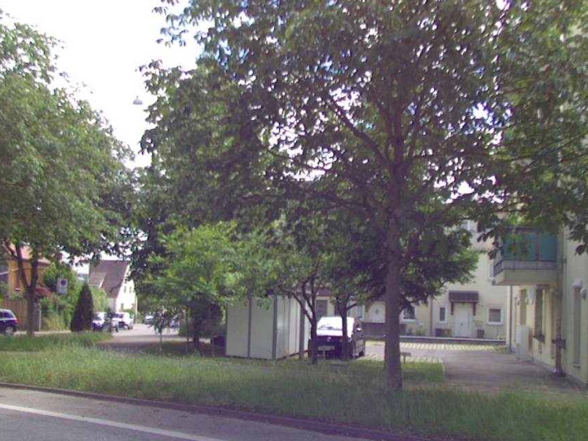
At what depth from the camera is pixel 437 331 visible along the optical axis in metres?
45.0

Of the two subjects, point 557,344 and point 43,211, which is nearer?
point 43,211

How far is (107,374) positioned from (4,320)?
25164 millimetres

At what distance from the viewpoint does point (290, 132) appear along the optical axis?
1110 cm

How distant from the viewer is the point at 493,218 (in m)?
10.3

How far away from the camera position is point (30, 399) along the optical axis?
440 inches

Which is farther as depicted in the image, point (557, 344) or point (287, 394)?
point (557, 344)

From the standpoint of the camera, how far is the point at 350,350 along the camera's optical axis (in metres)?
22.0

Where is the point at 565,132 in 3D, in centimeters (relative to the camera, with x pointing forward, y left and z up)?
(930, -351, 109)

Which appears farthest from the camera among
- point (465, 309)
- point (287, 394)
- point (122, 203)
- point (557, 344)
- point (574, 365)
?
point (465, 309)

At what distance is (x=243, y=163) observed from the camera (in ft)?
39.6

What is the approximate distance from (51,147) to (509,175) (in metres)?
11.1

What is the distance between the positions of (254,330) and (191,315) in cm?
386

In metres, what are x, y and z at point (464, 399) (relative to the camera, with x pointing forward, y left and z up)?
(9.79, -2.41, -2.48)

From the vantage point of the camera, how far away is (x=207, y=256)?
21.6 meters

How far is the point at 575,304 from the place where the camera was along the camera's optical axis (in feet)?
58.9

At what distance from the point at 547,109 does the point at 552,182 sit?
202cm

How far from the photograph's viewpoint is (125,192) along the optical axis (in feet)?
86.7

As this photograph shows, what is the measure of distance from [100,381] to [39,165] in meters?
5.21

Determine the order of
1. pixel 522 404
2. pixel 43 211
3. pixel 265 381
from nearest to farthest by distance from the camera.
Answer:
pixel 522 404, pixel 265 381, pixel 43 211

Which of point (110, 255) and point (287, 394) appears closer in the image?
point (287, 394)

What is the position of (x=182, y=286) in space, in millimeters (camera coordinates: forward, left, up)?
(20655, 3419, -1943)

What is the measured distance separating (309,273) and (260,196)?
20.3ft
